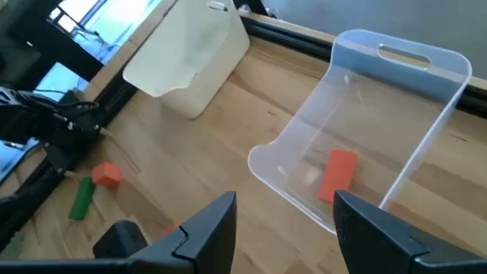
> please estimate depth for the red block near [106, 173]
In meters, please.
0.471 meters
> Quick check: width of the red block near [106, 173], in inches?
1.9 inches
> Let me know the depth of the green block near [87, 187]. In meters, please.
0.504 meters
